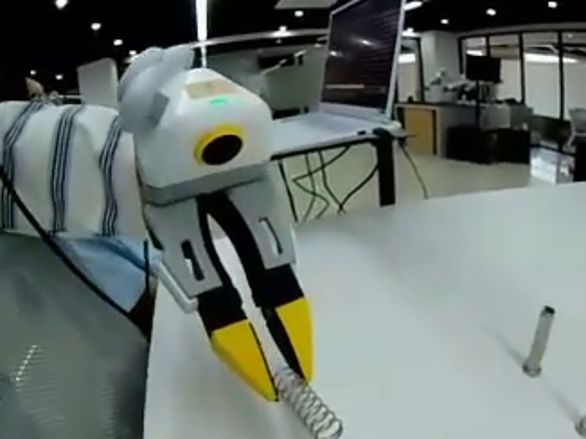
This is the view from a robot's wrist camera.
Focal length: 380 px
Prompt: what is distance of the point at <414, 344> to the camera
Report lengths in inches.
Response: 11.7 inches.

Prompt: the point at <2, 376> or the point at <493, 89> nearer to camera
Response: The point at <2, 376>.

Prompt: Along the viewing direction, how far away is the point at <358, 107>, in inches?
Response: 24.9 inches.

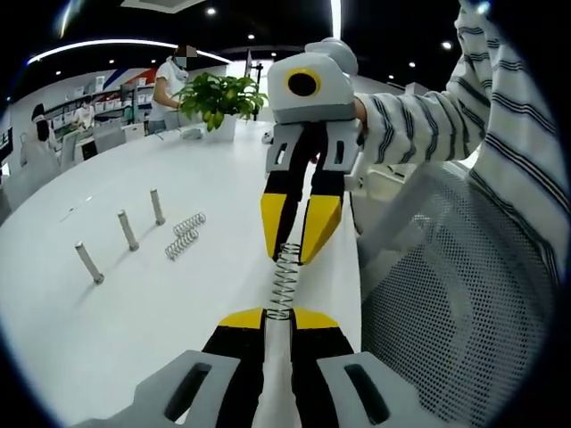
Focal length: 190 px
Prompt: what is distance of the potted plant at <219, 94> to the camera
Report lengths in inches.
Response: 22.8 inches.

Prompt: the point at <286, 61> or the point at <202, 365> nearer to camera
Response: The point at <202, 365>.

Prompt: Along the viewing direction, how far away is the point at <194, 325>, in inches?
Response: 5.6 inches.

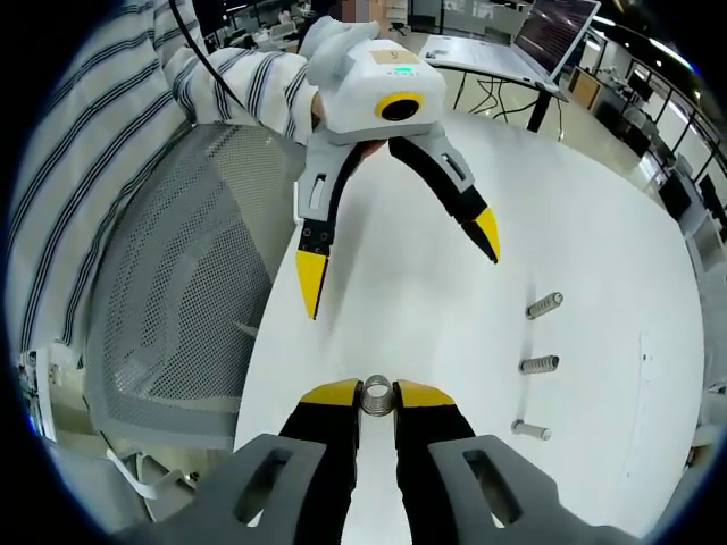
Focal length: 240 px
Prompt: what is distance of the point at <536, 307> to the camera
Report lengths in inches.
Response: 8.4 inches.

Prompt: the point at <526, 183> or the point at <194, 395> nearer to camera
Response: The point at <194, 395>.

Prompt: Along the viewing direction, how far away is the point at <445, 149>, in inches?
Response: 6.4 inches.

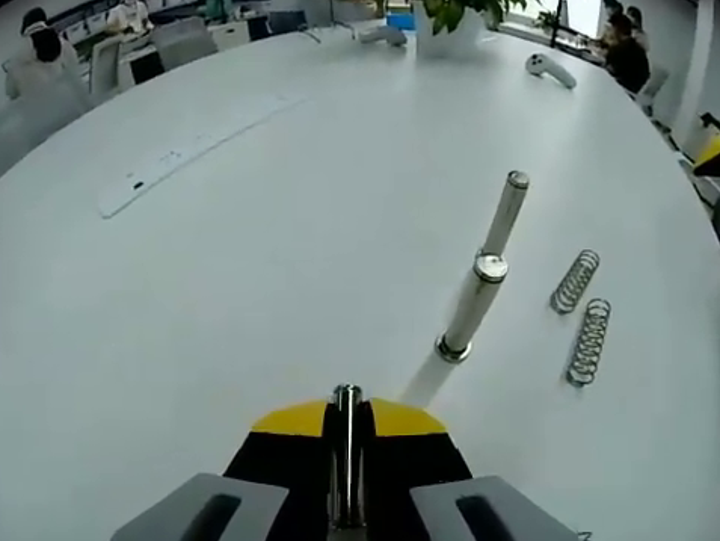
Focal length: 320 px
Prompt: what is distance of the point at <272, 114> to the camera
Report lengths in inches.
Response: 13.0 inches.

Prompt: the point at <168, 65> or the point at <144, 442> nearer to camera
Response: The point at <144, 442>.

Prompt: Along the viewing direction, how far away is the slim silver metal pin at <347, 461>, in inches?
Response: 3.6 inches.

